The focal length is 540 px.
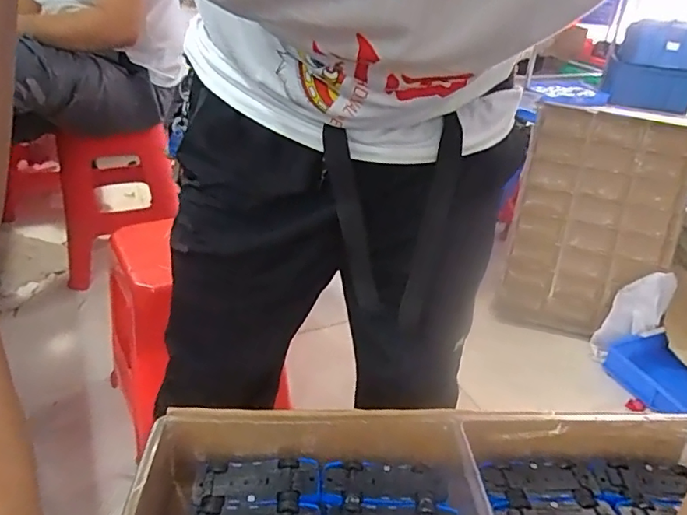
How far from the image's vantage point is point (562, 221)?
164.8 cm

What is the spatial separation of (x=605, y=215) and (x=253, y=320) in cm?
128.5

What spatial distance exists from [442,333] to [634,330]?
117.7 cm

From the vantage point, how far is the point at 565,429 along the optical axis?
586 millimetres

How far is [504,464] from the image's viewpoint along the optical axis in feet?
1.93

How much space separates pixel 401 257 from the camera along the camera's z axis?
1.926 feet

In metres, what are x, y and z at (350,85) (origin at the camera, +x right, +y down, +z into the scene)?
(0.005, -0.127, 0.398)

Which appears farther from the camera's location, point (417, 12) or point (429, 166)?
point (429, 166)

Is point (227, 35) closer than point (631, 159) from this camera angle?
Yes

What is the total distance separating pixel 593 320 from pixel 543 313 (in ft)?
0.48

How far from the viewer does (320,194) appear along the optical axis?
0.56m

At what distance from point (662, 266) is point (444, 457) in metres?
1.32

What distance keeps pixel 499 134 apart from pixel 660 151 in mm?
1308

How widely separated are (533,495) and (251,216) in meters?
0.42

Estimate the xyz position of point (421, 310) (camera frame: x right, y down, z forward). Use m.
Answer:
(0.088, 0.060, 0.598)

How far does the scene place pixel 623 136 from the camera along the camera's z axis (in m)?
1.59

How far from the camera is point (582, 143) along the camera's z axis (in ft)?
5.29

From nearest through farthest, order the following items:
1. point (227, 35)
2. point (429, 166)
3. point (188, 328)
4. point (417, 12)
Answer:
point (417, 12) → point (227, 35) → point (429, 166) → point (188, 328)

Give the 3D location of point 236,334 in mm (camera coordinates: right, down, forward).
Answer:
(-148, 106, 737)

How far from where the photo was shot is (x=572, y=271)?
1.63 metres

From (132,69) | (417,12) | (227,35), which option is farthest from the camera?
(132,69)

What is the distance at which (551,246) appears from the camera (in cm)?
166.8

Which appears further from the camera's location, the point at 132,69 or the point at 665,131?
the point at 665,131
